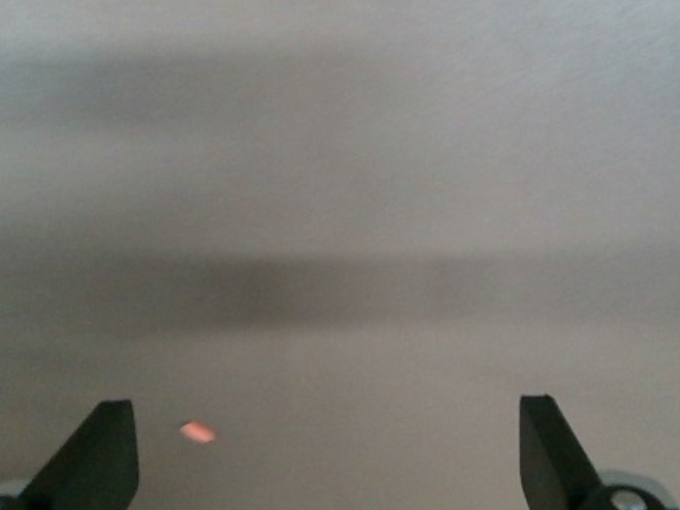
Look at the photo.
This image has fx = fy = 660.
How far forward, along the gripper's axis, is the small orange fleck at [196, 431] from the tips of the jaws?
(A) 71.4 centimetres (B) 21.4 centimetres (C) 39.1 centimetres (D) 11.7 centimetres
(D) 11.7 centimetres
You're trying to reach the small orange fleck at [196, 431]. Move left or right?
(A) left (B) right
(A) left
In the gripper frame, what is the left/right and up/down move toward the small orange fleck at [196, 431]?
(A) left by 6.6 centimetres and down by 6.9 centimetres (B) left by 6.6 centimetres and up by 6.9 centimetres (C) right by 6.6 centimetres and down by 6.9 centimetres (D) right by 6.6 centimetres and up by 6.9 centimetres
(A) left by 6.6 centimetres and down by 6.9 centimetres
